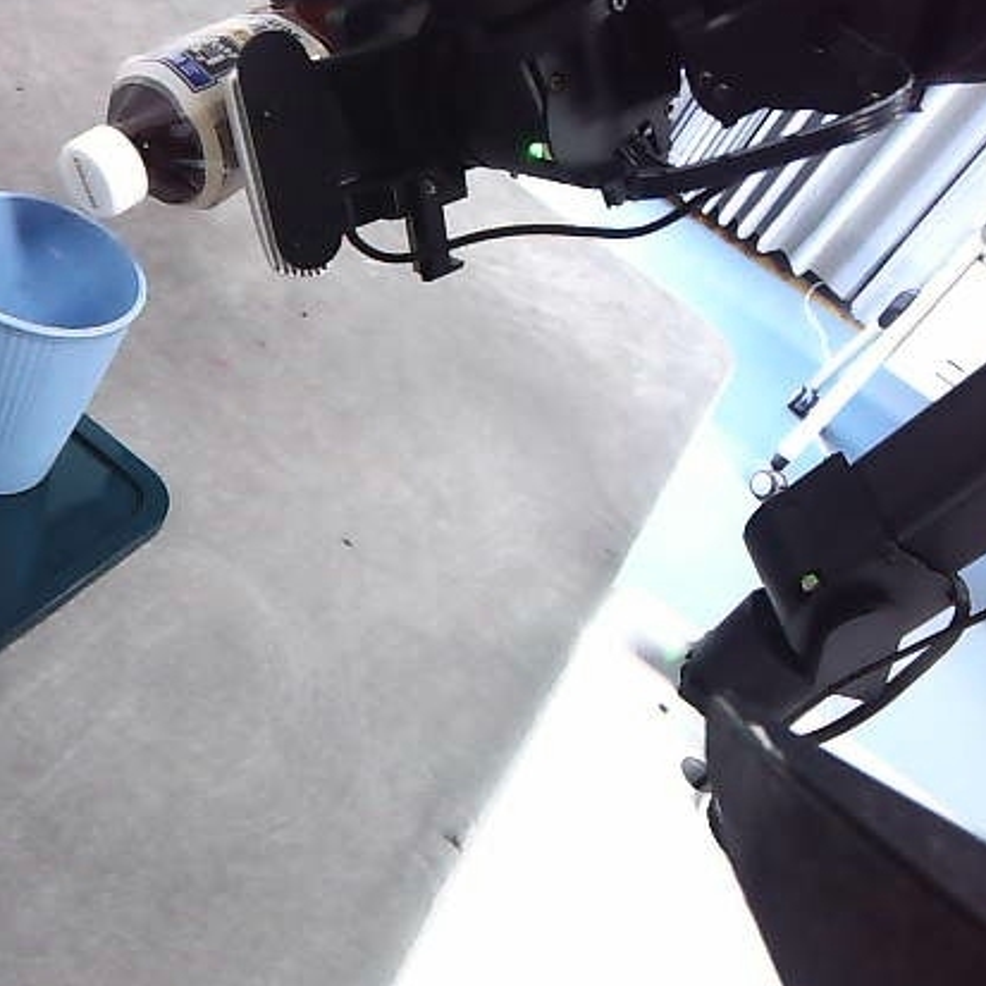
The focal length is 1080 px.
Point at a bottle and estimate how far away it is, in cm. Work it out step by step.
Position in the image: (161, 144)
Edges: (117, 214), (263, 11)
Apparent size = sqrt((263 - 117)**2 + (214 - 11)**2) = 250 px
True size ~ 10.2 cm
Depth = focal length * true size / apparent size = 1080 * 10.2 / 250 = 44.1 cm
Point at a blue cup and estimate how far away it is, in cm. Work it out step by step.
Position in the image: (32, 292)
Edges: (28, 487), (36, 198)
Apparent size = sqrt((36 - 28)**2 + (487 - 198)**2) = 289 px
True size ~ 12.3 cm
Depth = focal length * true size / apparent size = 1080 * 12.3 / 289 = 46.0 cm
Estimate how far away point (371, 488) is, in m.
0.596
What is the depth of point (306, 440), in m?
0.601
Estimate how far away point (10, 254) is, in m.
0.455
